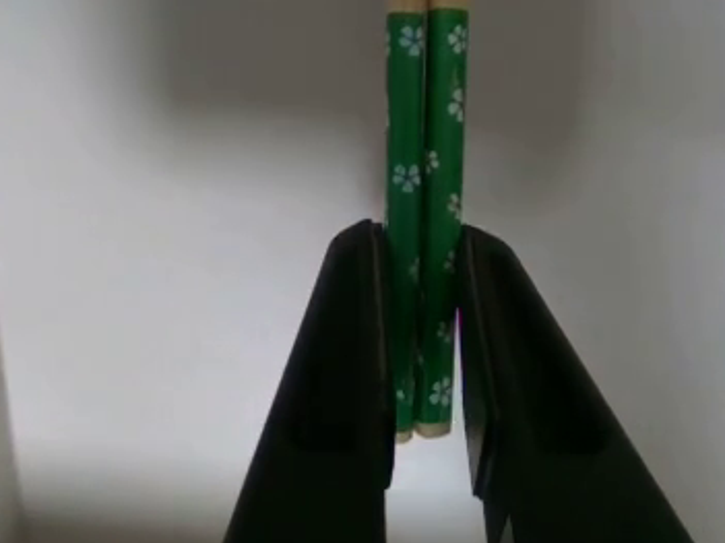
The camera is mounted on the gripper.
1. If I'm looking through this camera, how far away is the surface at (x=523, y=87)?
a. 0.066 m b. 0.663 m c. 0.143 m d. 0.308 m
c.
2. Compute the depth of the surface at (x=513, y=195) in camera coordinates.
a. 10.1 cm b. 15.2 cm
b.
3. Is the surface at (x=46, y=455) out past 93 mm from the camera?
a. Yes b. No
a.
